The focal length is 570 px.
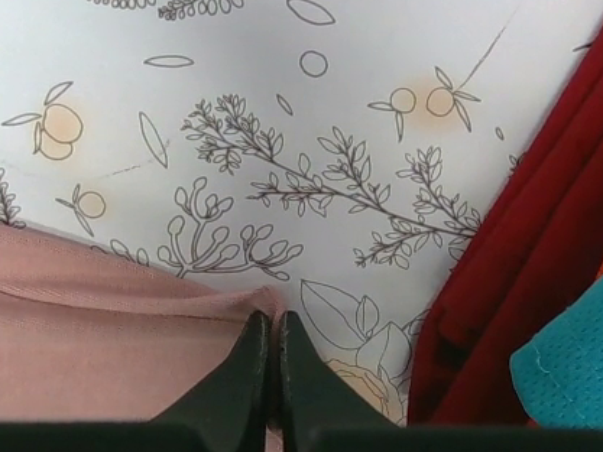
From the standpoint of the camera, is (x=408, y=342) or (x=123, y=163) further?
(x=408, y=342)

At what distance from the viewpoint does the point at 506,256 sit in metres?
0.14

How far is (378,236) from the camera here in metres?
0.15

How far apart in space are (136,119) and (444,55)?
73 millimetres

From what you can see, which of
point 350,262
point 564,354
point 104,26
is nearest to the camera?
point 564,354

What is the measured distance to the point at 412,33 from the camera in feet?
0.43

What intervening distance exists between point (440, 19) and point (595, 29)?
3.6 centimetres

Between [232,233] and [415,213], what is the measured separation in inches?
1.84

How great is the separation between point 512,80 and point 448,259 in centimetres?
4.7

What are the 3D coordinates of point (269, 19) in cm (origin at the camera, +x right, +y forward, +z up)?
(-0.7, 12.9, 4.6)

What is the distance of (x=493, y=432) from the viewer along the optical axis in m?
0.03

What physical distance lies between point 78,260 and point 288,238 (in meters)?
0.05

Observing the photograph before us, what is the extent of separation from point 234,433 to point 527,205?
0.307ft

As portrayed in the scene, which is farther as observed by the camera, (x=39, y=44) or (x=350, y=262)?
(x=350, y=262)

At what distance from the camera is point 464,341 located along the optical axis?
143mm

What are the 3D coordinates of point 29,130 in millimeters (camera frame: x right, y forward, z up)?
(-64, 133, 23)

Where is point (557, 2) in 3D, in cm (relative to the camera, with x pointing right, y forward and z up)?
(5.8, 13.2, 5.1)

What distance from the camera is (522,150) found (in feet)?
0.47

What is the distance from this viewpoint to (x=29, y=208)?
139 millimetres

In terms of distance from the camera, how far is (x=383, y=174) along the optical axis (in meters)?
0.14

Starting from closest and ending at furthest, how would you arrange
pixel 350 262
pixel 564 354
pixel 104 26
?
pixel 564 354
pixel 104 26
pixel 350 262

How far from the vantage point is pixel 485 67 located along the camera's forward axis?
0.14 meters
